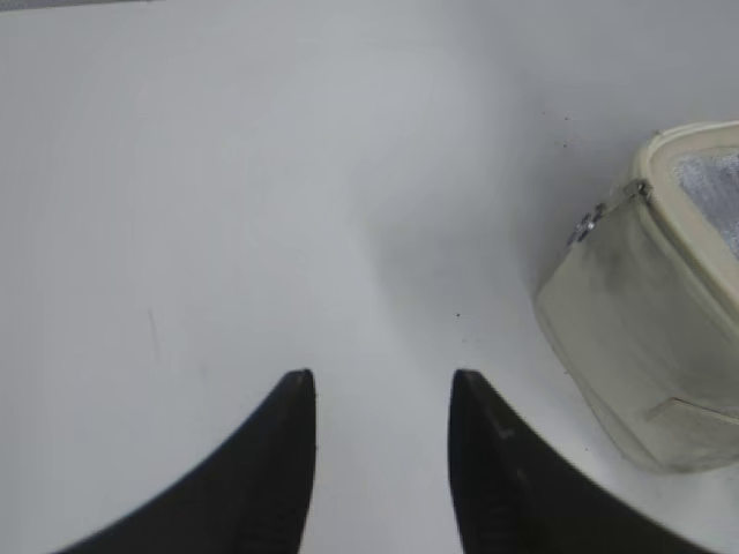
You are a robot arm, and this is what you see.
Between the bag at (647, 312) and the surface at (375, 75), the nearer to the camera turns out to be the bag at (647, 312).
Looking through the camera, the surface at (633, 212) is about 0.260 m away.
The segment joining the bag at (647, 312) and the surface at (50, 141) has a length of 0.402 m.
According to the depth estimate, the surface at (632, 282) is 0.271 m from the camera.
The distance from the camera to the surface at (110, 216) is 0.383 m.
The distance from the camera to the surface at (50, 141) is 0.411 m.
